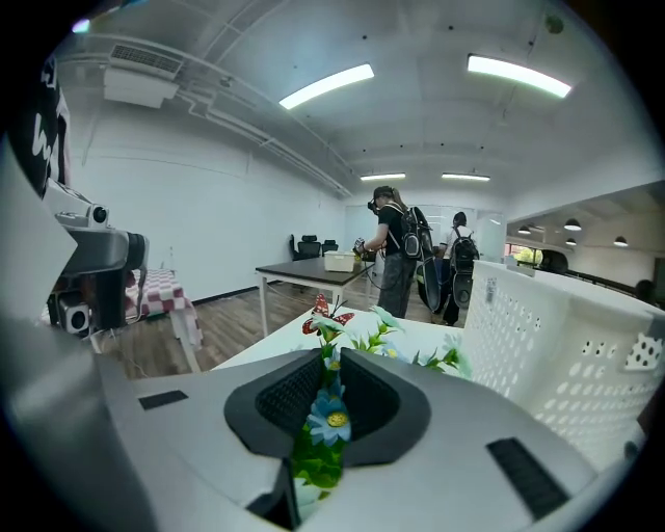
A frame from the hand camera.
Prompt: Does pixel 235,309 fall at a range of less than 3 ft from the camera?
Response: no

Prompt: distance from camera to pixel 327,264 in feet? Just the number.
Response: 4.2

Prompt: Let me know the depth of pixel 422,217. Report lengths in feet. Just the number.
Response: 3.8

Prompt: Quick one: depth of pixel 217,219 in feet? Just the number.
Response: 7.1

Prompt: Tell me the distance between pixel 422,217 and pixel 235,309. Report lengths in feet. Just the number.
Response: 8.4

